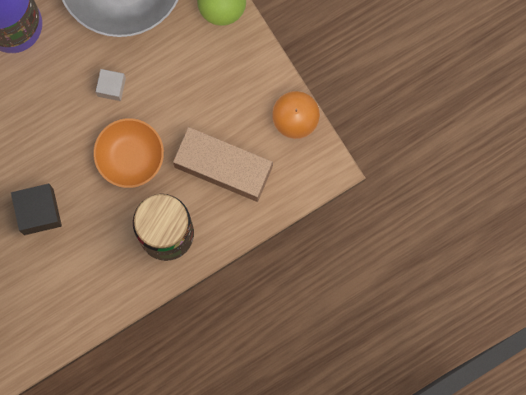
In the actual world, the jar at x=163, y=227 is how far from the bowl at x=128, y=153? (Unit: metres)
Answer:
0.2 m
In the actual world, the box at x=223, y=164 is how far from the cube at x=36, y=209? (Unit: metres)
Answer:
0.3 m
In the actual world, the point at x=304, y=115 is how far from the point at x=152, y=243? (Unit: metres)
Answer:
0.3 m
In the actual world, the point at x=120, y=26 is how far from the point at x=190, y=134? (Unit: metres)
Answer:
0.2 m
